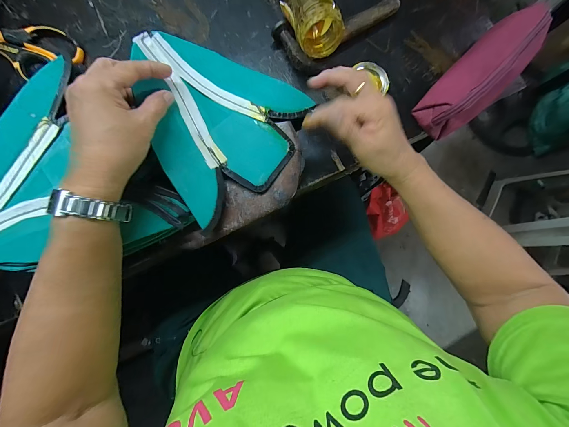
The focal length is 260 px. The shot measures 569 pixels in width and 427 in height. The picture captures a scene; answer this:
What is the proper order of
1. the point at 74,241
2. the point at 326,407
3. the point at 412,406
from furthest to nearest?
1. the point at 74,241
2. the point at 326,407
3. the point at 412,406

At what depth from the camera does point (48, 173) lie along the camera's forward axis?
27.2 cm

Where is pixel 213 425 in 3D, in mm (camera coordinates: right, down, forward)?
(-53, 157, 195)

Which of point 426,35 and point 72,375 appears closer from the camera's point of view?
point 72,375

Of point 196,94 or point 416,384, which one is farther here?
point 196,94

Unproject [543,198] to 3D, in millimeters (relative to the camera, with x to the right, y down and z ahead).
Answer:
(1180, -70, 1195)

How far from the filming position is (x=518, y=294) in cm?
28.1

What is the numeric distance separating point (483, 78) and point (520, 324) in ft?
0.933

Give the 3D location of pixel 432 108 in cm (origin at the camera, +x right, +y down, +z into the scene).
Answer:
(20.3, -14.4, 36.0)

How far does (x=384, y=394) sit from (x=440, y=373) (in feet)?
0.152

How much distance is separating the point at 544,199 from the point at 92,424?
167.6 centimetres

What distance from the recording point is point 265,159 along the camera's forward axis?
1.077 feet

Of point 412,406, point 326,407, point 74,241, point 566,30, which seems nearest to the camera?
point 412,406

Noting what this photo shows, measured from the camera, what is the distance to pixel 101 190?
221 millimetres

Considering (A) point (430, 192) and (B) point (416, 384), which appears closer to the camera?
(B) point (416, 384)

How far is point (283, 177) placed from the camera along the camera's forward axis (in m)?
0.336

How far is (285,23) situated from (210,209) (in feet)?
0.903

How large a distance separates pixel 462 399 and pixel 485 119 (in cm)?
148.2

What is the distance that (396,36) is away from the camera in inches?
15.69

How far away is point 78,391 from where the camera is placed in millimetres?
223

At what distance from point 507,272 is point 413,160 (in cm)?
15.6

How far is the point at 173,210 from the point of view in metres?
0.287

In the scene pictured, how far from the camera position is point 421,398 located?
17.6 centimetres
